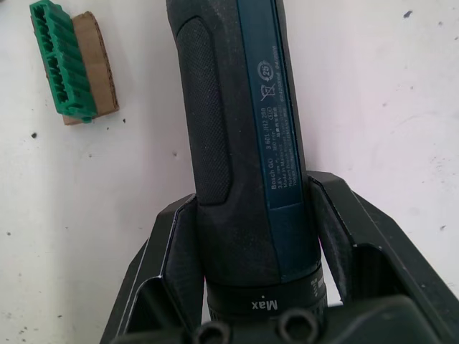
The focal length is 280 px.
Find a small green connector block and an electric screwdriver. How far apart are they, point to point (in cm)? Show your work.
Small green connector block: pixel (58, 43), depth ≈ 10.4 cm
Electric screwdriver: pixel (260, 252), depth ≈ 7.9 cm
Difference across the image ≈ 10.2 cm
Depth difference = 10.4 - 7.9 = 2.5 cm
Straight-line distance = √(difference across the image² + depth difference²) = √(10.2² + 2.5²) = 10.5 cm
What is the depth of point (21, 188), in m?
0.121
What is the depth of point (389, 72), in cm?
11.0
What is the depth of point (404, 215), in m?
0.111
